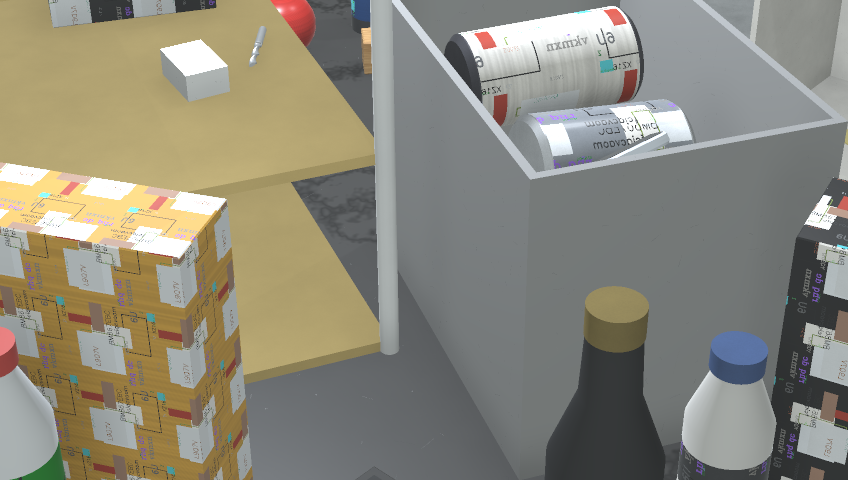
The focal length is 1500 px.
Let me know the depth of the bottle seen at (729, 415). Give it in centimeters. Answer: Approx. 80.1 cm.
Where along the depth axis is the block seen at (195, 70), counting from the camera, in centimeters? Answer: Approx. 103.1 cm.
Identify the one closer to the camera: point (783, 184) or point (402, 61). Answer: Point (783, 184).
